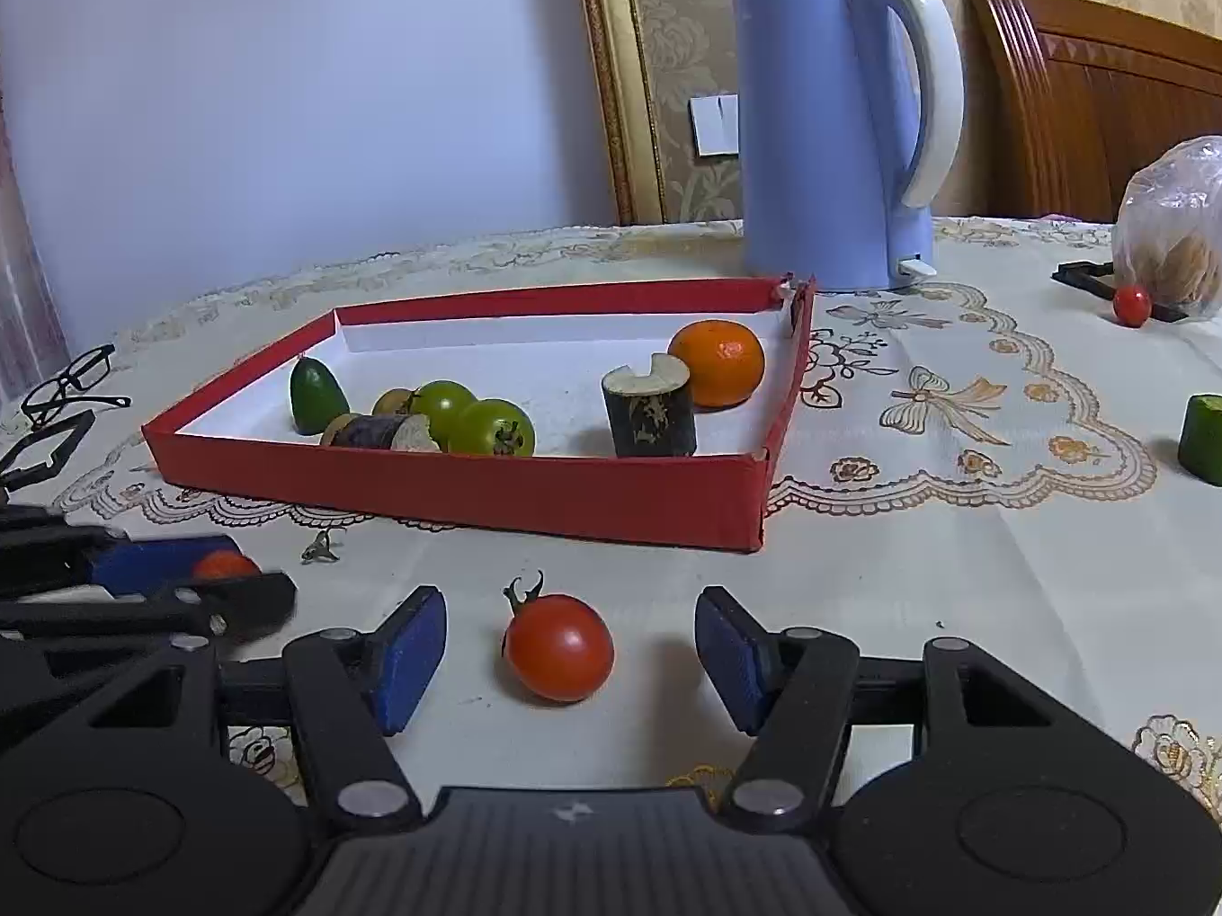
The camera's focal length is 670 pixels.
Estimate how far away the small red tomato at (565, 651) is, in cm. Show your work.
True span ≈ 2.8 cm
Opposite edges: (514, 616), (605, 680)
Span in pixels = sqrt((605 - 514)^2 + (680 - 616)^2) = 111 px
Depth = focal length * true span / span in pixels = 670 * 2.8 / 111 = 16.9 cm
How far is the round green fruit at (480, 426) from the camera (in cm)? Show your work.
True span ≈ 3.1 cm
Opposite edges: (452, 425), (533, 428)
Span in pixels = sqrt((533 - 452)^2 + (428 - 425)^2) = 81 px
Depth = focal length * true span / span in pixels = 670 * 3.1 / 81 = 25.6 cm
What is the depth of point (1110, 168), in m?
0.780
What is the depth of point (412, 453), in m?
0.231
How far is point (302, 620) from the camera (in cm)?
20.9
